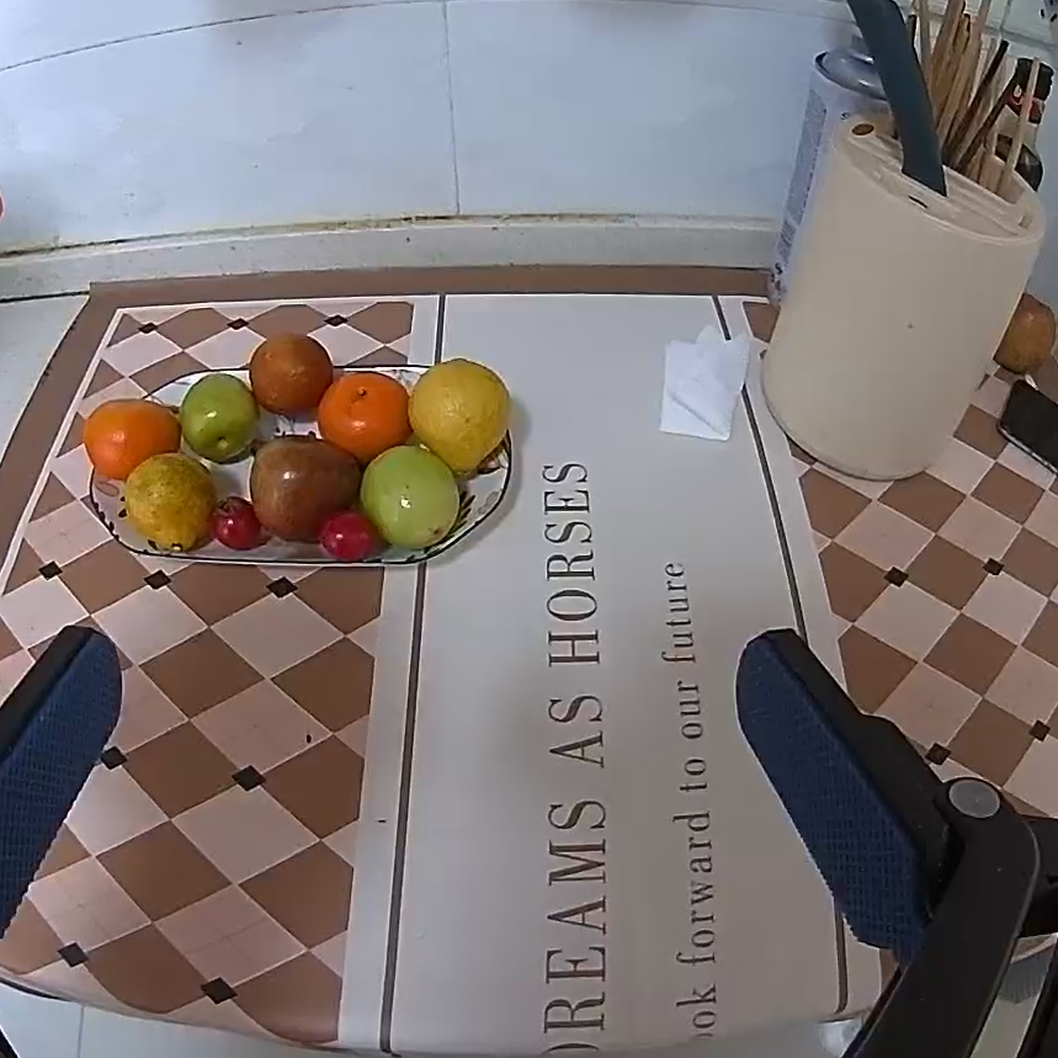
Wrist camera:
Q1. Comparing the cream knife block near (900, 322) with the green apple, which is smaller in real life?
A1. the green apple

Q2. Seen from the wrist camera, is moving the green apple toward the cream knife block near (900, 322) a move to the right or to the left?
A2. right

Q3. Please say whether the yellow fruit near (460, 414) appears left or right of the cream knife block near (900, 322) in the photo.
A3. left

